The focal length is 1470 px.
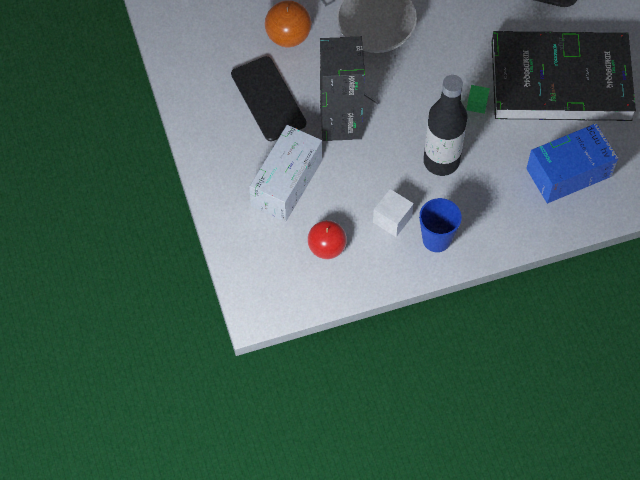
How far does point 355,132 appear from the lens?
2.401m

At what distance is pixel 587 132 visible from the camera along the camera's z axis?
2.354 meters

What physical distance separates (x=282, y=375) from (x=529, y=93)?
0.906 m

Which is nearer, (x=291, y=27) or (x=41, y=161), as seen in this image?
(x=291, y=27)

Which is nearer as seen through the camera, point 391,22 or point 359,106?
point 359,106

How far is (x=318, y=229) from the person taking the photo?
228.7 centimetres

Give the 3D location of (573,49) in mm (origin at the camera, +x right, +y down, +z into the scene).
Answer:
(425, -319, 2465)

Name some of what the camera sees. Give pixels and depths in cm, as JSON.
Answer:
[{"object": "box", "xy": [286, 173], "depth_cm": 231.6}]

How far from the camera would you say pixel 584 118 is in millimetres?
2436

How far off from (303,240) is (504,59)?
466mm

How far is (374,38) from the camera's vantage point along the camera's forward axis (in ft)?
8.226

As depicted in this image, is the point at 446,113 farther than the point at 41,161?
No

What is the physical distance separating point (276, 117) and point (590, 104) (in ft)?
1.696

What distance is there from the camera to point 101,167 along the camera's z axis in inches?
128.21

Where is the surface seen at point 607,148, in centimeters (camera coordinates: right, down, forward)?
(45.8, -14.6, 234.1)

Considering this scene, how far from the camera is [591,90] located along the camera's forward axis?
7.969ft

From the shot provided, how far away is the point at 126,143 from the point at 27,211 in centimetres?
26.8

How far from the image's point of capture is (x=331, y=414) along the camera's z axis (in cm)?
299.7
